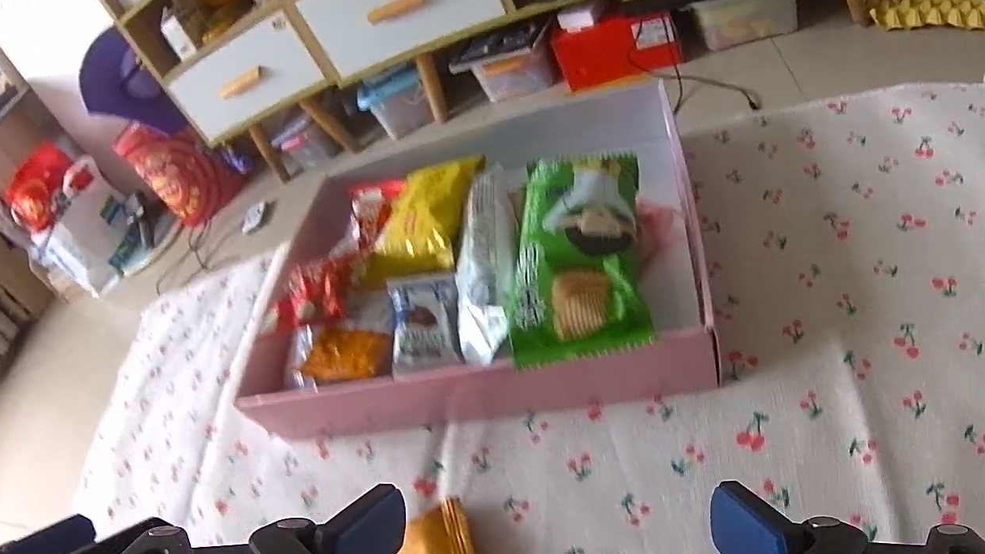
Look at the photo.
Could a parallel gripper set to 2.2 centimeters close around the green snack packet?
(1) Yes (2) No
2
How far does the pink box lie from the point of view of this shot?
(1) 24 centimeters (2) 36 centimeters (3) 77 centimeters (4) 52 centimeters
2
From the camera, how far is the green snack packet?
(1) 23 centimeters (2) 7 centimeters (3) 15 centimeters (4) 10 centimeters
1
